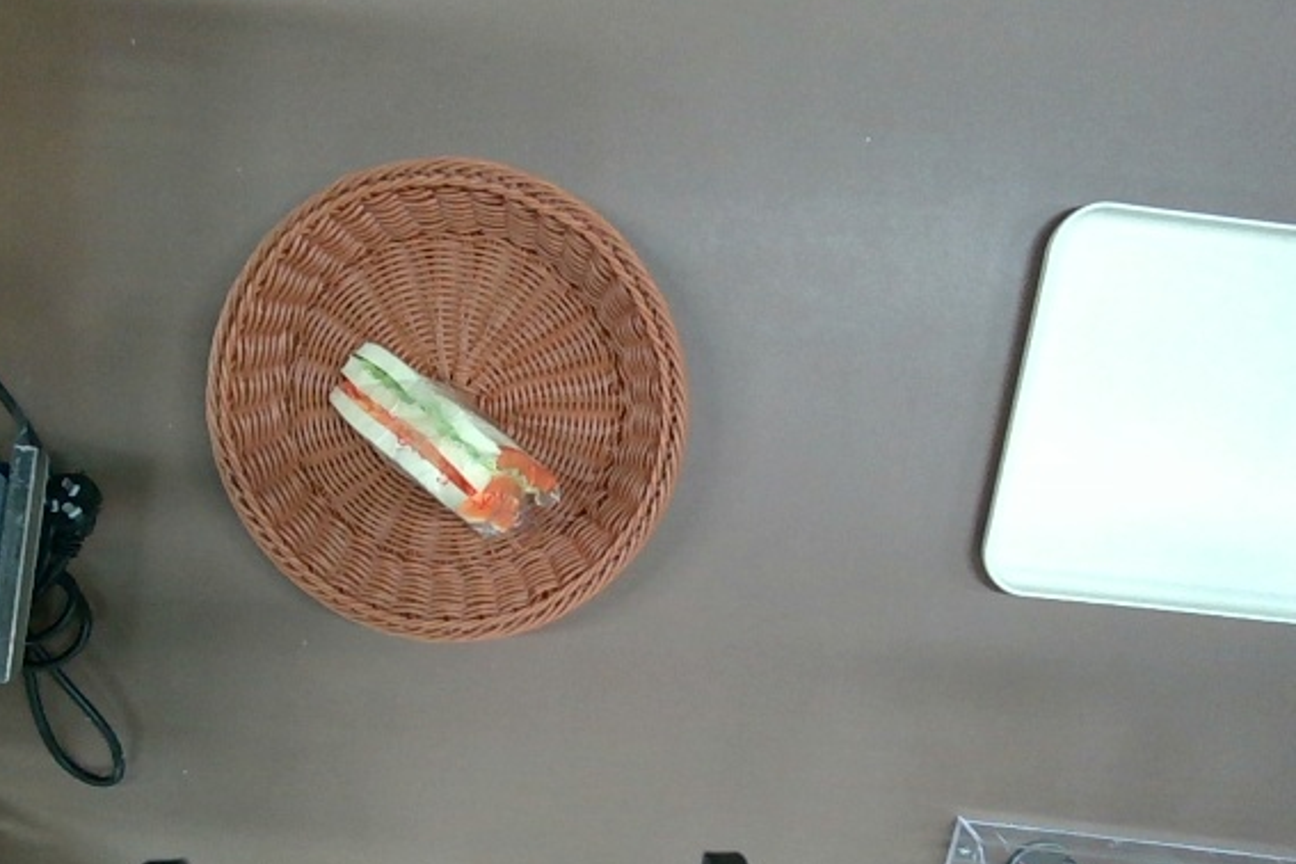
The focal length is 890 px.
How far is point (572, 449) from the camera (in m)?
0.592
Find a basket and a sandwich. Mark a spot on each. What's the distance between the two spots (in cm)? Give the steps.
Basket: at (291, 350), depth ~ 57.0 cm
Sandwich: at (442, 437), depth ~ 53.6 cm
Offset across the image ~ 11.8 cm
Depth offset = 57.0 - 53.6 = 3.4 cm
Total distance = sqrt(offset across the image**2 + depth offset**2) = sqrt(11.8**2 + 3.4**2) = 12.3 cm
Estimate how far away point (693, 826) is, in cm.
65.7
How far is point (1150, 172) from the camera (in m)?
0.577
